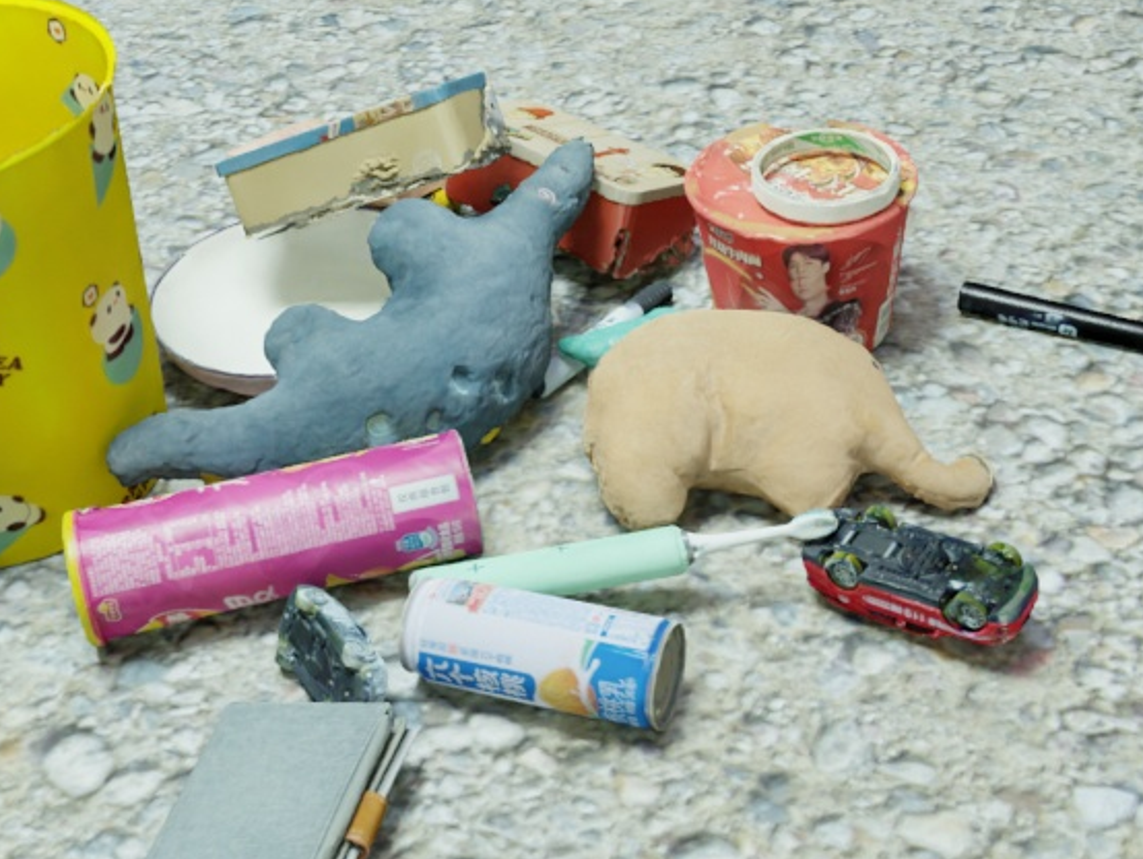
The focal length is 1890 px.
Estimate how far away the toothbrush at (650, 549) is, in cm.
97.2
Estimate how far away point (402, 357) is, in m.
1.045
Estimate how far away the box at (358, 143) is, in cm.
118.1
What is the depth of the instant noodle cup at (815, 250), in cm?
114.5
